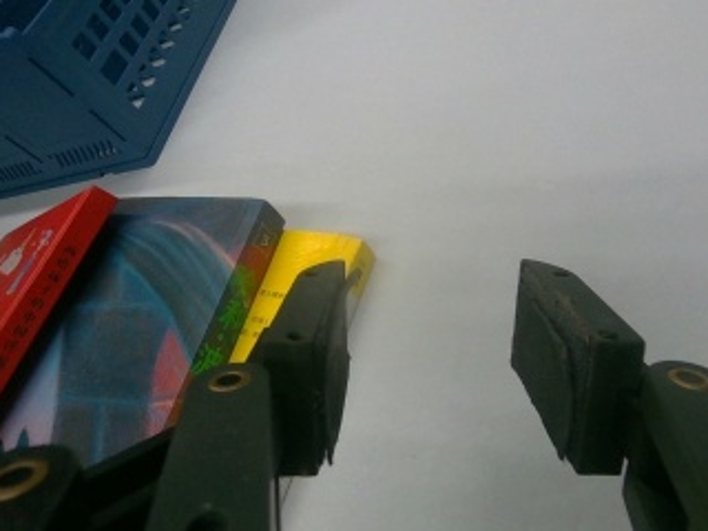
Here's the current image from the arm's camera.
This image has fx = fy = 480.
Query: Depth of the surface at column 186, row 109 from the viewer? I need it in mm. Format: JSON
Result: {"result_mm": 334}
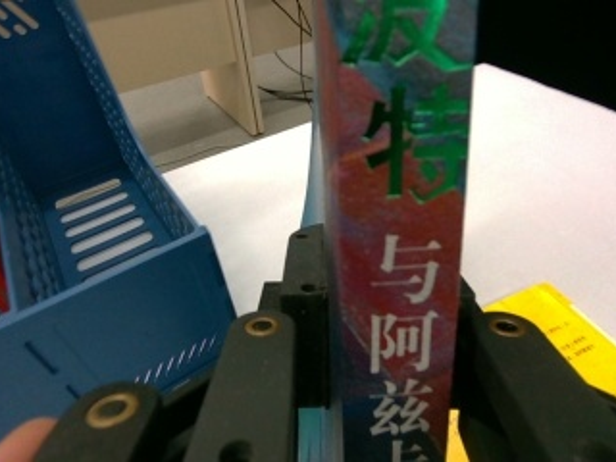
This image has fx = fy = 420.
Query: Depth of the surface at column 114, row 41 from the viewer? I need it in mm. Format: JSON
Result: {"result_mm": 1349}
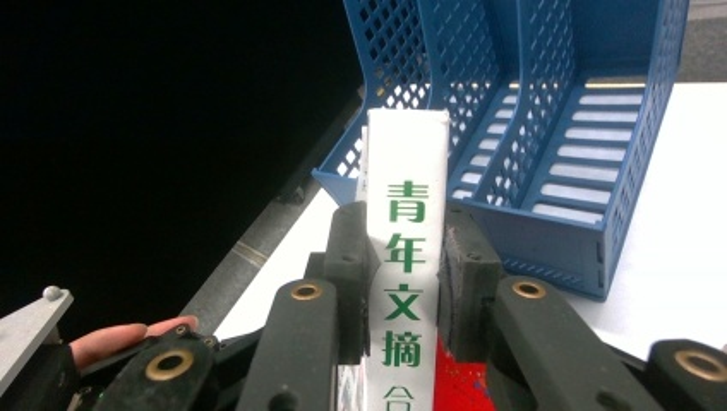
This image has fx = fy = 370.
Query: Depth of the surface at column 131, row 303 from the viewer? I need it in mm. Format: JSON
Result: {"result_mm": 1115}
